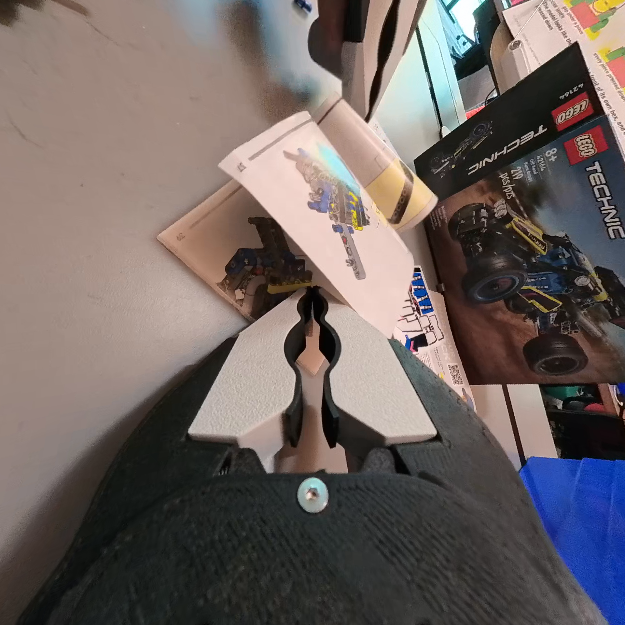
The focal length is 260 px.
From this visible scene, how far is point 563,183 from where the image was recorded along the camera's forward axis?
0.671 feet

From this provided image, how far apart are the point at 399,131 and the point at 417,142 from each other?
4.4cm

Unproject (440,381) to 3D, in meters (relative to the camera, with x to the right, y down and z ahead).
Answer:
(0.038, 0.021, 0.078)

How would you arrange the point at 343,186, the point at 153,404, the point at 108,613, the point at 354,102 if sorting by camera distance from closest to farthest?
the point at 108,613 → the point at 153,404 → the point at 343,186 → the point at 354,102

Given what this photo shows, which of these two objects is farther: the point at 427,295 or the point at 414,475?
the point at 427,295

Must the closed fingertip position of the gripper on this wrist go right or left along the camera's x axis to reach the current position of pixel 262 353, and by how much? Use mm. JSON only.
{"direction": "left", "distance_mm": 17}

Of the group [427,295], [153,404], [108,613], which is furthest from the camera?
[427,295]

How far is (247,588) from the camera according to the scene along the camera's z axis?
39 millimetres

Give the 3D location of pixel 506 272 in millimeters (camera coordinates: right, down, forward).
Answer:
(174, -36, 235)

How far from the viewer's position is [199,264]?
0.402 feet

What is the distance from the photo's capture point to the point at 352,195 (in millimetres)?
133

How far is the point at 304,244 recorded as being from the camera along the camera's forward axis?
0.351 ft

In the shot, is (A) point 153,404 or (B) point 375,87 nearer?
(A) point 153,404

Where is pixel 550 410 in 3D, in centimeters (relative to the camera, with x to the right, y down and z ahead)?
(128.1, 52.9, 141.3)

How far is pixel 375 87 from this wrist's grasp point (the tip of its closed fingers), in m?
0.170

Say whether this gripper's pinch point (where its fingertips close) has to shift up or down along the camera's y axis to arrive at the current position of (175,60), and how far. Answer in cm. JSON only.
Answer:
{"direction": "up", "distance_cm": 11.9}

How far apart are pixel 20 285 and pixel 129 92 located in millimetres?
99

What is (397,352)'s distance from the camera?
8.9cm

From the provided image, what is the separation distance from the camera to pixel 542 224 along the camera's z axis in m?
0.215

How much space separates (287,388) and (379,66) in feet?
0.781

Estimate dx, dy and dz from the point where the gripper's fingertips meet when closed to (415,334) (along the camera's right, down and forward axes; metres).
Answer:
(0.087, 0.033, 0.069)

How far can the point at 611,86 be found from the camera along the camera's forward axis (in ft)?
0.890

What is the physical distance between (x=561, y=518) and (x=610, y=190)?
0.258m

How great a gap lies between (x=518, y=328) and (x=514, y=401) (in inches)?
7.37

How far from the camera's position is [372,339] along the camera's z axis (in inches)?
3.72

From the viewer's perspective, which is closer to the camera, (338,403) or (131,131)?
(338,403)
